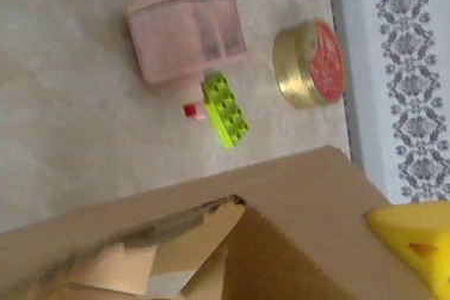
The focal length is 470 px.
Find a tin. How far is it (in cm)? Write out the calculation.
Location: (308, 63)
Endpoints: (301, 22), (314, 106)
Size in the image = √((314 - 301)² + (106 - 22)²) = 85 px
Real size ≈ 9.2 cm
Distance from the camera = focal length × real size / size in the image = 470 × 9.2 / 85 = 50.9 cm
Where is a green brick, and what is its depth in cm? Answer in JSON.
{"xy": [225, 110], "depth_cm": 42.2}
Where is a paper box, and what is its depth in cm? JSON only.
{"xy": [319, 253], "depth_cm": 8.8}
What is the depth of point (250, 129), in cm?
46.7
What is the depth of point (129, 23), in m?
0.342
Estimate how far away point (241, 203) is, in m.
0.086
